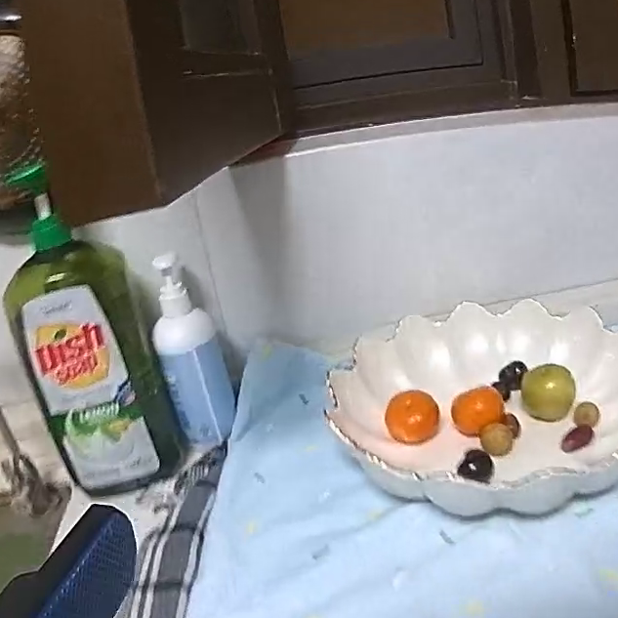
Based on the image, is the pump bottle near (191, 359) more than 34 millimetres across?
yep

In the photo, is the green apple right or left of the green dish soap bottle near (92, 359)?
right

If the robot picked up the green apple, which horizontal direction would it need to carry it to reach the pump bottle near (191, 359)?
left

